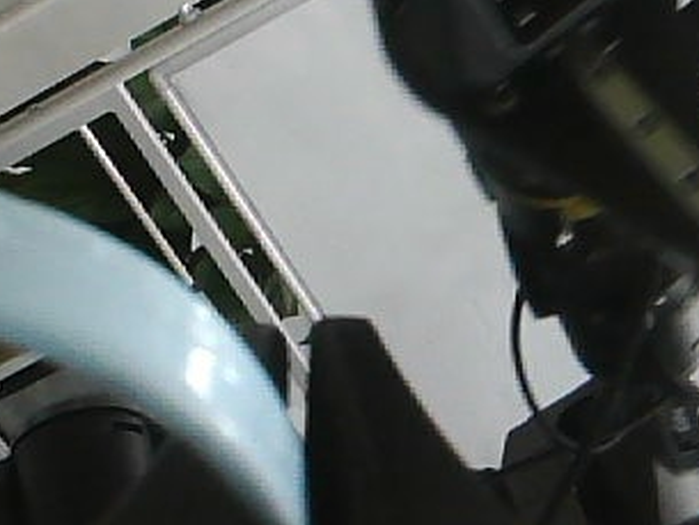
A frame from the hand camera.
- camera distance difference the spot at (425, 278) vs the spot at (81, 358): 118.9cm
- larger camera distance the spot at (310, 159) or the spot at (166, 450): the spot at (310, 159)
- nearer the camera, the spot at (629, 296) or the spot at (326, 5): the spot at (629, 296)
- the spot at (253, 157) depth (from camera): 121.3cm
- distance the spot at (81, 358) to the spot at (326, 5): 108.9cm
